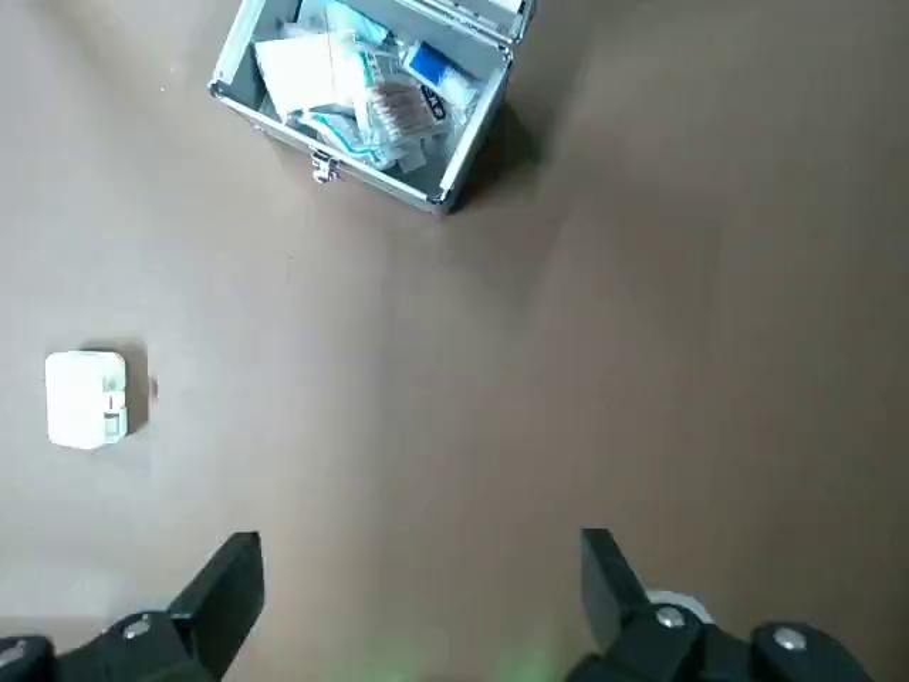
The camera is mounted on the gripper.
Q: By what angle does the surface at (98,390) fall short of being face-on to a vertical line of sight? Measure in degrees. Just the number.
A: 35
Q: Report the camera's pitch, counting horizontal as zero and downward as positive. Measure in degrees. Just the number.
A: 84
